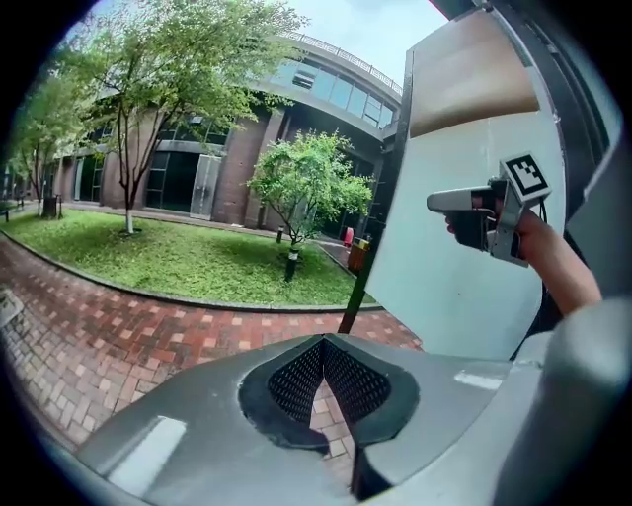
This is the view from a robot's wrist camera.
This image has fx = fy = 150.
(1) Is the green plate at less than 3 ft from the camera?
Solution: not in this picture
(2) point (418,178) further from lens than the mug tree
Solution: no mug tree in view
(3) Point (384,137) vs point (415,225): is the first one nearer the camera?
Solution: no
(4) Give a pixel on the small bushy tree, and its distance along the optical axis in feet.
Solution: (311,179), 8 ft
